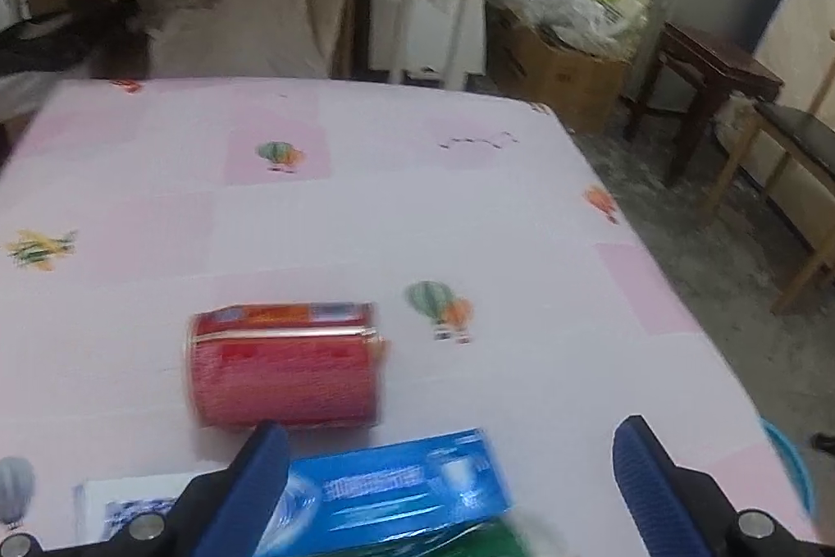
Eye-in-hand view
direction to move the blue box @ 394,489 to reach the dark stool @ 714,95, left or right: right
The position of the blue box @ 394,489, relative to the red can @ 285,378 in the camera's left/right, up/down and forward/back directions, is 0.05 m right, 0.05 m down and 0.00 m back.
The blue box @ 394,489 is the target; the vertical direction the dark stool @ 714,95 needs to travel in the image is down.
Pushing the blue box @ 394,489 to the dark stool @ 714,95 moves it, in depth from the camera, farther
